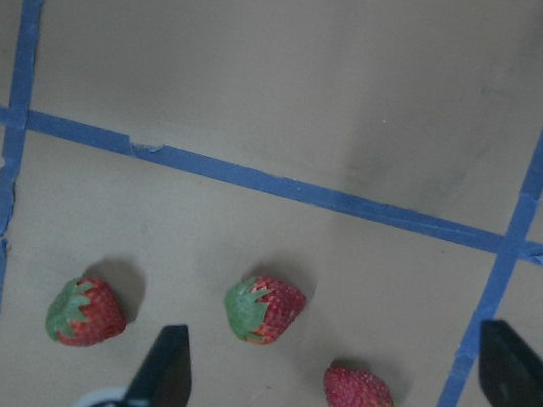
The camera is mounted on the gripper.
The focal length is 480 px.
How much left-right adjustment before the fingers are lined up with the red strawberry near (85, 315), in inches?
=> 4.3in to the left
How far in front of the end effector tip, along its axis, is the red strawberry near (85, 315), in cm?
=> 5.2cm
